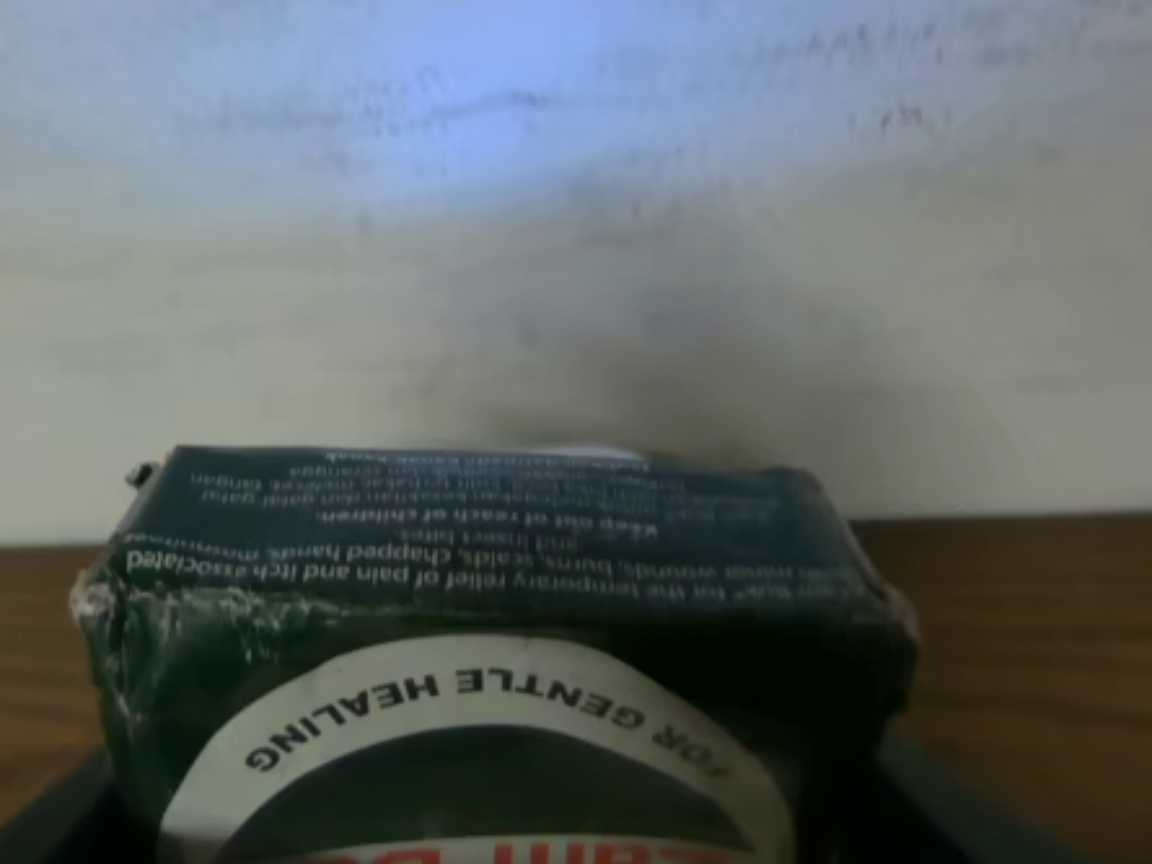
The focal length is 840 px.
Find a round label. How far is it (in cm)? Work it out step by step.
Location: (469, 772)
Endpoints: (187, 773), (770, 773)
Apparent size = 770 - 187 = 583 px
Actual size ≈ 4.7 cm
Distance = focal length * actual size / apparent size = 840 * 4.7 / 583 = 6.8 cm
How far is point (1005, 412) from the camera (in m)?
0.212
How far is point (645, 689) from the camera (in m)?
0.064
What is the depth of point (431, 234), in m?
0.183
